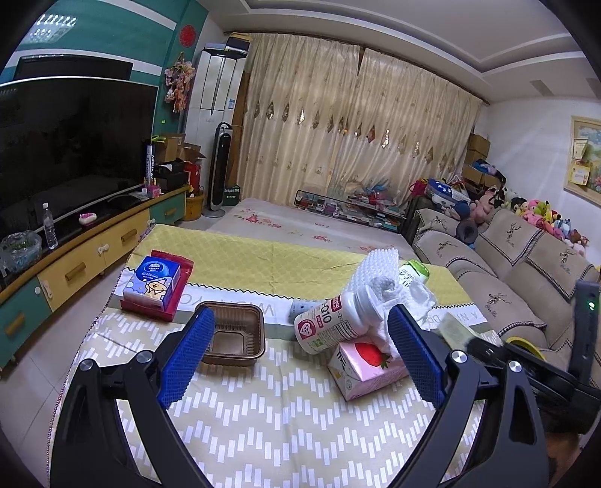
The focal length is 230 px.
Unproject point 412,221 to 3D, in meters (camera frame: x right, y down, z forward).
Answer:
(1.231, -0.283, 2.267)

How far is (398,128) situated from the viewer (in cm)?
232.8

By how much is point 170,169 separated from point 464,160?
131.76 inches

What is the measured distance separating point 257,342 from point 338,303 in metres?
0.084

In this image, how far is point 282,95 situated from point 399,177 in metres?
1.746

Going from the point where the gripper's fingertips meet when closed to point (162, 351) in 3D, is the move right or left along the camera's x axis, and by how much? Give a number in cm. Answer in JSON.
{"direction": "left", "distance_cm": 5.1}

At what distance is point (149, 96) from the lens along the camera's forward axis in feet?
4.004

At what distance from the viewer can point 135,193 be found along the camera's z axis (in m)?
1.409

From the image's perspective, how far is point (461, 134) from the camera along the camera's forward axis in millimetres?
2143

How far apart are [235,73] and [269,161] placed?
46.15 inches

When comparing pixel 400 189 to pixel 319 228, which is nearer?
pixel 319 228

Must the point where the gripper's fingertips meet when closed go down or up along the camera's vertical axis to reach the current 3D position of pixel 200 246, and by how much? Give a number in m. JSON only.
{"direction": "up", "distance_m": 0.036}

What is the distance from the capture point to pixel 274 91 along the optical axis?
2.282 metres

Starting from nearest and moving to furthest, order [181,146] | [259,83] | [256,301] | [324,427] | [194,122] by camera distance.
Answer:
[324,427]
[256,301]
[181,146]
[194,122]
[259,83]

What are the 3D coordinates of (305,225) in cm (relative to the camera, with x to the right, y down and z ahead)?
(6.8, -20.0, 208.5)

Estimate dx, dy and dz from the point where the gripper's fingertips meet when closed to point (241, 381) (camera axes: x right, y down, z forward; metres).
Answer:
(-0.050, 0.085, 0.046)

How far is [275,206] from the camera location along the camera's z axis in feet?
8.002

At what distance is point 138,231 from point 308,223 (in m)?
1.468

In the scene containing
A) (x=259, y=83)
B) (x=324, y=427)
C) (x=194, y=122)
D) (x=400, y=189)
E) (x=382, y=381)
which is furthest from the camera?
(x=400, y=189)

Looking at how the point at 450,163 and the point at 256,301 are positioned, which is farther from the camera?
the point at 450,163

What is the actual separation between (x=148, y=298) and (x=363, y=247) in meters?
1.849

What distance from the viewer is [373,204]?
256.8 centimetres

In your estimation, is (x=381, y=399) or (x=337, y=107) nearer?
(x=381, y=399)

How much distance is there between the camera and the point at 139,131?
51.47 inches

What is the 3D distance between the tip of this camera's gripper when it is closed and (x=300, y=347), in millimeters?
120

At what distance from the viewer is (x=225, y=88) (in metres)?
1.923

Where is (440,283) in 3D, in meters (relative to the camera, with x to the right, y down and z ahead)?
(0.283, 0.073, 0.395)
